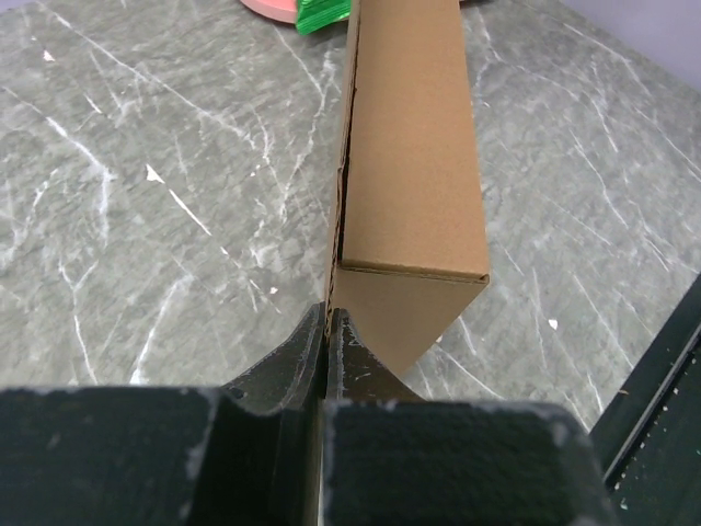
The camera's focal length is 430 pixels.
Query: Checking: how far is the spot at (642, 362) from the spot at (71, 69)? Answer in centimetres. Digits only.
Result: 61.8
Query: Checking: how far is the spot at (31, 102) from the spot at (359, 119)? Answer in centimetres. Digits only.
Result: 38.8
Query: Checking: how far is the spot at (402, 339) from the spot at (335, 312)? Answer in centimetres. Digits only.
Result: 10.7
Query: I want to know how far the spot at (335, 312) is from the camera. Answer in centimetres. Digits only.
Result: 13.6
